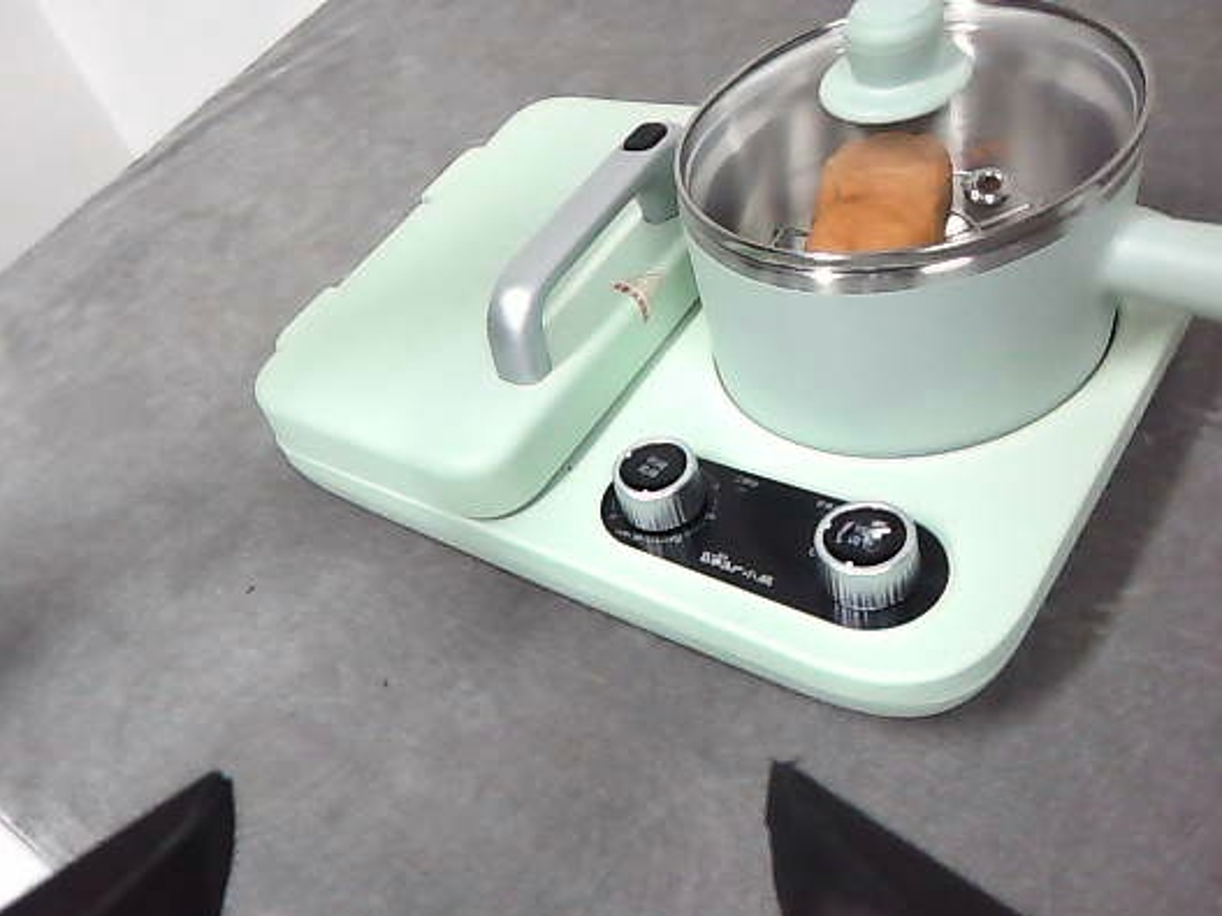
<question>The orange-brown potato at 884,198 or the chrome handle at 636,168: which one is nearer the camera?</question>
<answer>orange-brown potato</answer>
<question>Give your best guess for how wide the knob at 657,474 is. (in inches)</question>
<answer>1.2</answer>
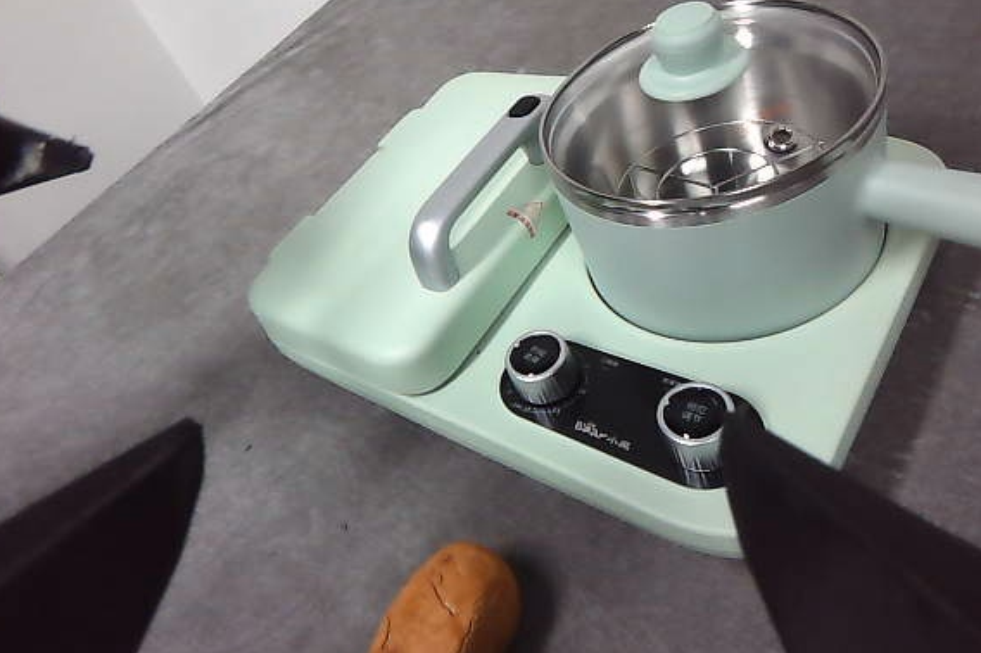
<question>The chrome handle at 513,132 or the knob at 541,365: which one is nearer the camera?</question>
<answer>knob</answer>
